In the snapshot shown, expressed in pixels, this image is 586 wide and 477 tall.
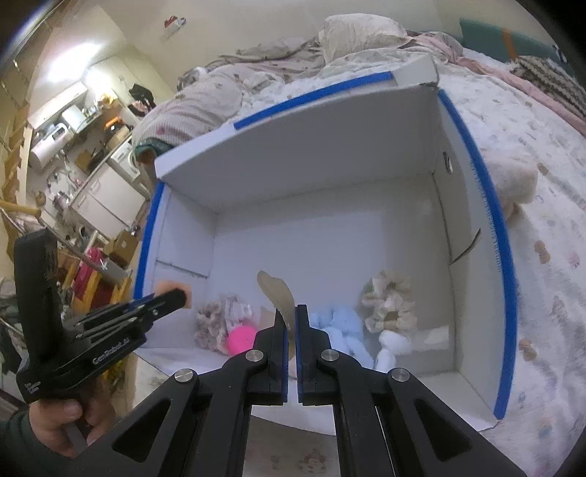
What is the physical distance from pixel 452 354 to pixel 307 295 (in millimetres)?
170

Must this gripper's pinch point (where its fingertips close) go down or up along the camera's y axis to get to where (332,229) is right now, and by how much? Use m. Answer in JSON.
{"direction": "up", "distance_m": 0.066}

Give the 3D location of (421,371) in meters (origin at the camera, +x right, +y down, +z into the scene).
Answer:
(0.124, 0.112, 0.168)

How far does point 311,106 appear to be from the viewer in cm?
16.1

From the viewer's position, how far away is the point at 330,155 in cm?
21.6

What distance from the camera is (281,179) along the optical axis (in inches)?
10.35

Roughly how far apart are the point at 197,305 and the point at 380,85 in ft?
1.54

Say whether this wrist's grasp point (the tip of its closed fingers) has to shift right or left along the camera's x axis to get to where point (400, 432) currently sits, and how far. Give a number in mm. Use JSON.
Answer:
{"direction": "right", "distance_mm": 29}

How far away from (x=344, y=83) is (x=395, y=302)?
1.229 ft

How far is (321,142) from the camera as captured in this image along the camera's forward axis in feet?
0.66

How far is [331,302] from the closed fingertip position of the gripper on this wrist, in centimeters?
11.2

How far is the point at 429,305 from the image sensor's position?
18.5 centimetres

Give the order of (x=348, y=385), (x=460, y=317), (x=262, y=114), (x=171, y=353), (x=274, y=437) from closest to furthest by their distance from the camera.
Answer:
(x=348, y=385)
(x=460, y=317)
(x=274, y=437)
(x=171, y=353)
(x=262, y=114)

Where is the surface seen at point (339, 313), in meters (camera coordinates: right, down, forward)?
(0.043, 0.053, 0.197)

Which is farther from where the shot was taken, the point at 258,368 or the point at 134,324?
the point at 134,324

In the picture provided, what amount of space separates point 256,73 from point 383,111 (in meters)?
1.04

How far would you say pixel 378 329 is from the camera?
18.4 centimetres

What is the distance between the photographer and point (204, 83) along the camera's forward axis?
689 mm

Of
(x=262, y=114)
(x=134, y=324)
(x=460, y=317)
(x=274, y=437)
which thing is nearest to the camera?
(x=134, y=324)

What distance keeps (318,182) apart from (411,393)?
247mm

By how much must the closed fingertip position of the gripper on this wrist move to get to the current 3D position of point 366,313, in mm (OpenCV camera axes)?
(73, 22, 82)

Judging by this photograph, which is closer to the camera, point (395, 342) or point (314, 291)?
point (395, 342)

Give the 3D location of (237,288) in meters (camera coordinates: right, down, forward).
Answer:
(-0.073, 0.047, 0.296)

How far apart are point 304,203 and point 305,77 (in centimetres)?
92.7

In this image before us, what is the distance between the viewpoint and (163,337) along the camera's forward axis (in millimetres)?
242

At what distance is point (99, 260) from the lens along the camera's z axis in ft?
4.78

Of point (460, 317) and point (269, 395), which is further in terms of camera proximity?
point (460, 317)
